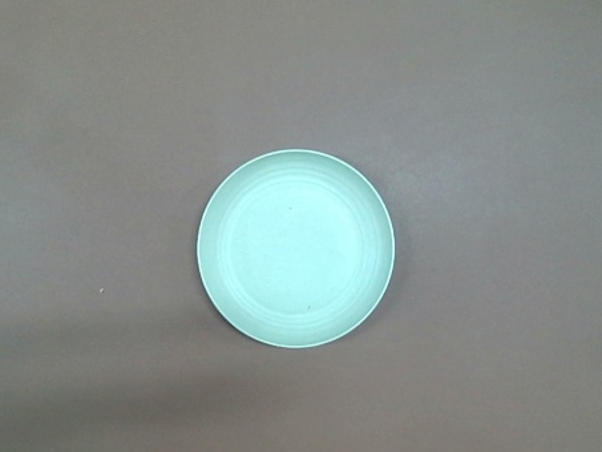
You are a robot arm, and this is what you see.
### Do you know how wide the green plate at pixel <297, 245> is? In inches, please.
8.9 in

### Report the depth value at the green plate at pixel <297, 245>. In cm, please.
60.8 cm

